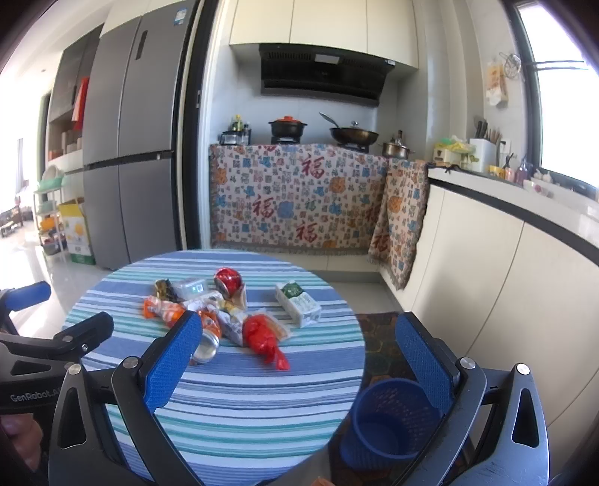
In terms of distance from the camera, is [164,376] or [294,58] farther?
[294,58]

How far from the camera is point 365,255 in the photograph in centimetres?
138.3

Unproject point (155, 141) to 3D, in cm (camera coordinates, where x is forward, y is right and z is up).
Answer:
(104.0, -80.6, 60.1)

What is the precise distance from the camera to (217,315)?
36.4cm

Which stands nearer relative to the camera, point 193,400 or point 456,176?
point 193,400

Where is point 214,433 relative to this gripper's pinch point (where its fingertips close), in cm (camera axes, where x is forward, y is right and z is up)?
(8.2, -10.6, -20.6)

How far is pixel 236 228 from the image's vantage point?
1283 millimetres

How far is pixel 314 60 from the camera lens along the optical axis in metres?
1.223

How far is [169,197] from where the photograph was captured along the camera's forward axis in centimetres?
116.0

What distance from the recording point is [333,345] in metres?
0.390

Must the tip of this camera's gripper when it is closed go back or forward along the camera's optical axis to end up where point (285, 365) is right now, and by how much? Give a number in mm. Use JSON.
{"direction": "forward", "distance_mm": 205}

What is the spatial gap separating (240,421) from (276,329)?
18.0cm

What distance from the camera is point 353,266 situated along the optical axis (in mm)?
1411

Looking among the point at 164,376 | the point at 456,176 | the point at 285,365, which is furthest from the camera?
the point at 456,176

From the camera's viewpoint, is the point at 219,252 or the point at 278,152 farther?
the point at 278,152

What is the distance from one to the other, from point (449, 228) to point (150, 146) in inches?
60.79

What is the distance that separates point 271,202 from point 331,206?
0.329 meters

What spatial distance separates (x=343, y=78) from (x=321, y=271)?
141.4cm

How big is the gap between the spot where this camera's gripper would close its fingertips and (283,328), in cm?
28.5

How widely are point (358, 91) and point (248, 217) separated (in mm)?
1274

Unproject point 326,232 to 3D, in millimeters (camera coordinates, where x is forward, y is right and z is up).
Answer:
(1297, 172, 82)

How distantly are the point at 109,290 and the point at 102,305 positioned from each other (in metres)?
0.067

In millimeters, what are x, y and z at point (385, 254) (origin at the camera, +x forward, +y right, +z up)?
(1260, 514, -44)

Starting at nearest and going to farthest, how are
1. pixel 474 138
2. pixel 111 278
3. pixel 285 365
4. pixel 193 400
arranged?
pixel 193 400
pixel 285 365
pixel 111 278
pixel 474 138

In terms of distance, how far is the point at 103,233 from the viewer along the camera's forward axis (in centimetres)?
122.9

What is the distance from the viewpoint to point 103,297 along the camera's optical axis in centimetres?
40.9

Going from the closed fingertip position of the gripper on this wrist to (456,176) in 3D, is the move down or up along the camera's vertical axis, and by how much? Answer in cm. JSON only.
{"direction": "up", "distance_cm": 28.5}
